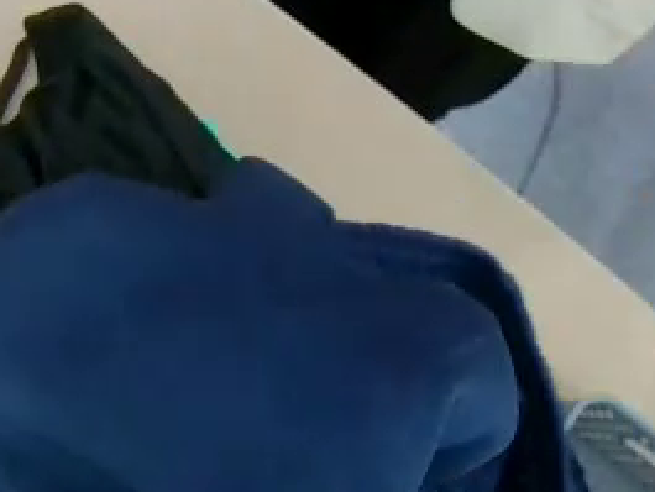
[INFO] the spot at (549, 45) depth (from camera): 77.3 cm
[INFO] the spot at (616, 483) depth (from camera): 68.7 cm
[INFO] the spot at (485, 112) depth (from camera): 167.9 cm
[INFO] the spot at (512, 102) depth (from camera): 169.7 cm
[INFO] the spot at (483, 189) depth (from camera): 68.5 cm
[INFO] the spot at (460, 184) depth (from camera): 68.2 cm
